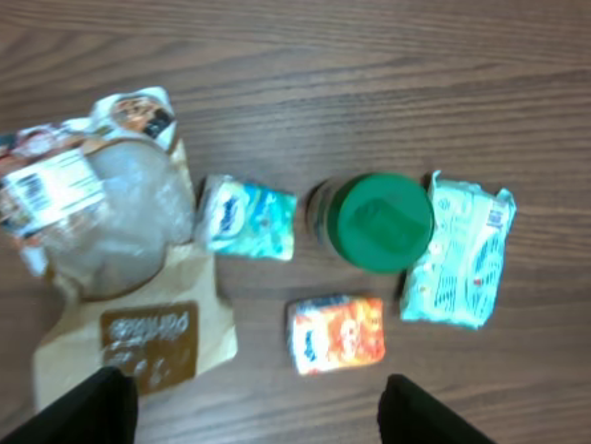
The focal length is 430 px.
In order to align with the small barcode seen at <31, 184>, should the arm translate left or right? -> Should be left.
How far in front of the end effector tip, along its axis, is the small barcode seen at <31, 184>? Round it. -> 8 inches.
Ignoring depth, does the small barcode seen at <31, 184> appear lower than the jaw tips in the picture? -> No.
